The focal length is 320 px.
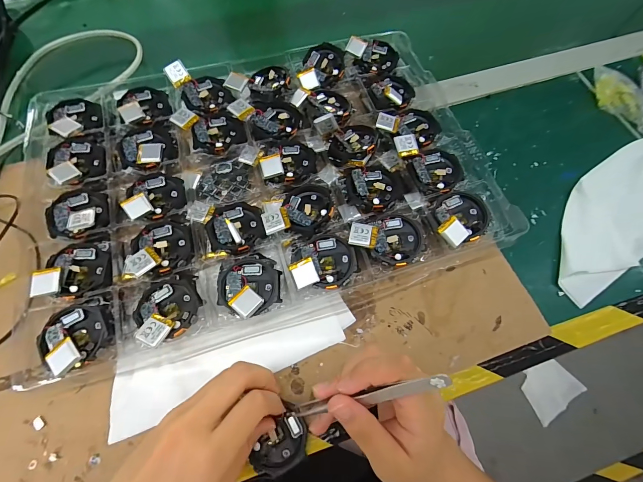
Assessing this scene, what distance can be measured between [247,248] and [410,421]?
18.5cm

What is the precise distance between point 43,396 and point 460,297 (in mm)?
375

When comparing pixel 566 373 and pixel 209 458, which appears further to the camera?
pixel 566 373

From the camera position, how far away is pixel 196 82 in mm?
359

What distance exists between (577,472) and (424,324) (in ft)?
3.732

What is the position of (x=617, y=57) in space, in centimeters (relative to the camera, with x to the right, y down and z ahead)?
(40.4, -25.0, 43.0)

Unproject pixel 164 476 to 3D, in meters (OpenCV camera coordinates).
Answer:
(-0.089, 0.134, 0.179)

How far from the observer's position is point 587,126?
0.387m

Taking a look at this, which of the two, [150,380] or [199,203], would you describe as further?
[199,203]

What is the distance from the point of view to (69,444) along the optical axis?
0.252m

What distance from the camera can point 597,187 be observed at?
0.334 meters

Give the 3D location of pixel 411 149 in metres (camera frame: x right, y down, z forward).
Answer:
(0.090, -0.092, 0.316)

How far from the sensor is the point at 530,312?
0.293 m

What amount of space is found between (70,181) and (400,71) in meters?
0.383

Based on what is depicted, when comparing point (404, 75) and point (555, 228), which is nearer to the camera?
point (555, 228)

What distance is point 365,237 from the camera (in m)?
0.275

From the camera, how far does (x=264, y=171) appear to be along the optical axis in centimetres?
31.2

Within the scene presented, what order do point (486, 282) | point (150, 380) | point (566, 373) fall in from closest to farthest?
1. point (150, 380)
2. point (486, 282)
3. point (566, 373)

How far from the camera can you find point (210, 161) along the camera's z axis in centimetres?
33.6

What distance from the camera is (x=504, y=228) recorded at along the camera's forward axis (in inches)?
11.52

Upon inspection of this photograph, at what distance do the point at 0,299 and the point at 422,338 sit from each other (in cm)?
39.8

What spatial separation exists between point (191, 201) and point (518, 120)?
0.399 m

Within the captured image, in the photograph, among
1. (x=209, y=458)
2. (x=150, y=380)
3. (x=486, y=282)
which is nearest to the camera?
(x=209, y=458)
